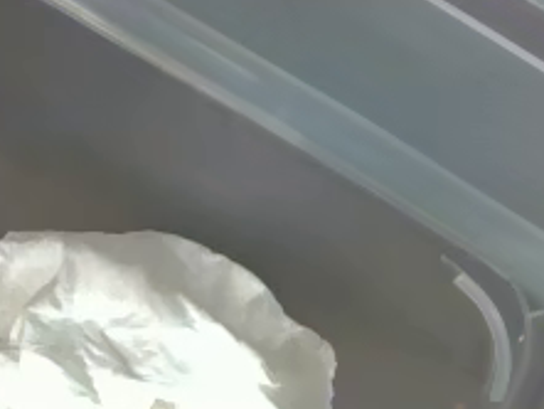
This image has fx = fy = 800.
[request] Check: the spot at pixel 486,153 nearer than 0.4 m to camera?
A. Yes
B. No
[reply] A
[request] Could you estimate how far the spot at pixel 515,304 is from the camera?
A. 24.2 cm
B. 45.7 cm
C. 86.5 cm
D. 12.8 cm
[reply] A
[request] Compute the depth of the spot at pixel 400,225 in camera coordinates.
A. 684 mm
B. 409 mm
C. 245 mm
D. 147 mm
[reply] C
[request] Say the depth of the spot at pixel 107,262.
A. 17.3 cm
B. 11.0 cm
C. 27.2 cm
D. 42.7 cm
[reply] A
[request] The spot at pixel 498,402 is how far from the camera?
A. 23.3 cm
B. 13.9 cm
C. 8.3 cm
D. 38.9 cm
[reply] A
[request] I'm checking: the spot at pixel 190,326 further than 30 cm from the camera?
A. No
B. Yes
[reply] A
